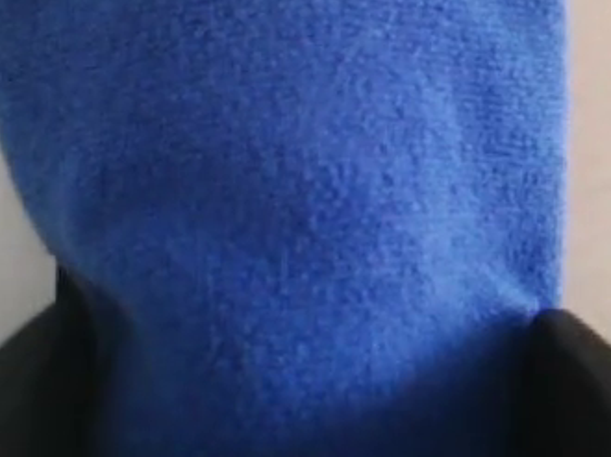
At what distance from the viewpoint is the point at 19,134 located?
111mm

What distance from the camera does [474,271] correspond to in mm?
111

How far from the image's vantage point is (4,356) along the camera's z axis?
0.330ft

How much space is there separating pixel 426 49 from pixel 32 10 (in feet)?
0.159

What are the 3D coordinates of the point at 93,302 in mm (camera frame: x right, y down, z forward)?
(-25, 9, 112)

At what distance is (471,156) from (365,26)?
0.021 m

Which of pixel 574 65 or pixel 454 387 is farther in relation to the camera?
pixel 574 65

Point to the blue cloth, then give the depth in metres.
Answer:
(269, 37), 0.104 metres

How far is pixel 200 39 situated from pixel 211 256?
25 millimetres

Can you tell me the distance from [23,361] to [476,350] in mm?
51

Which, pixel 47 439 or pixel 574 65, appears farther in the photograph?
pixel 574 65

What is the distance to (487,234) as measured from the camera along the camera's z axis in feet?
0.379

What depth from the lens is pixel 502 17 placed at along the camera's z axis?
118 mm

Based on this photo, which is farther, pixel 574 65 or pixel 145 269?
pixel 574 65

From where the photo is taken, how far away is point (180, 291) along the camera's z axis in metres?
0.098

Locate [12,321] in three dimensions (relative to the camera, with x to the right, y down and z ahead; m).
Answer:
(-0.043, 0.013, 0.137)

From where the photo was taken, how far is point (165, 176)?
0.101 m

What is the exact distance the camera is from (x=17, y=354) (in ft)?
0.331
